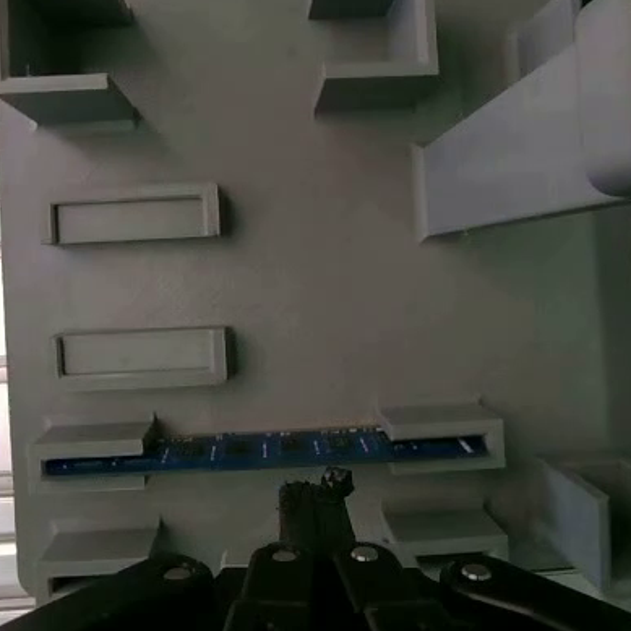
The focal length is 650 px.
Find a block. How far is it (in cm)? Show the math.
Location: (150, 359)
Edges: (57, 363), (226, 356)
Span in the image = √((226 − 57)² + (363 − 356)²) = 169 px
True span ≈ 5.5 cm
Distance from the camera = focal length × true span / span in the image = 650 × 5.5 / 169 = 21.2 cm
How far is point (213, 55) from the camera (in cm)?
21.9
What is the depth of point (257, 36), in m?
0.219
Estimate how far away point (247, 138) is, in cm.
21.9
